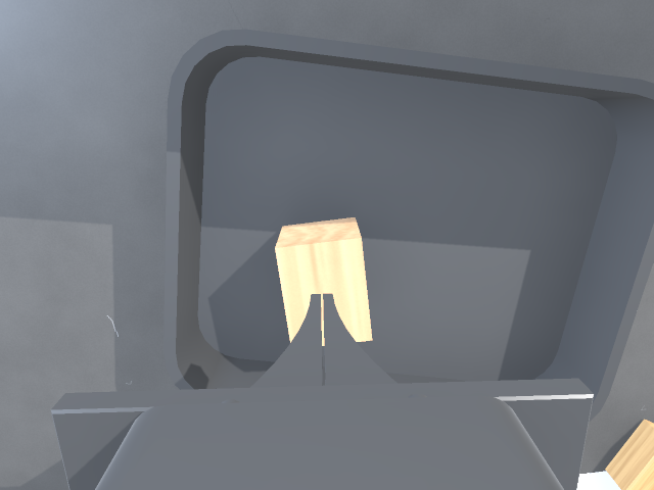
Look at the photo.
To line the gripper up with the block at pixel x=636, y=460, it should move 0.174 meters to the right and 0.126 meters down.
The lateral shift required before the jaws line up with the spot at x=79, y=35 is 0.105 meters to the left.
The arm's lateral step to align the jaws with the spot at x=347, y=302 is 0.011 meters to the right.
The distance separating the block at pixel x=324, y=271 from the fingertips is 0.041 meters.
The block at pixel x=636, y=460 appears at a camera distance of 0.252 meters.
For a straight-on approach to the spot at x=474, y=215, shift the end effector 0.075 meters to the right and 0.011 meters up.
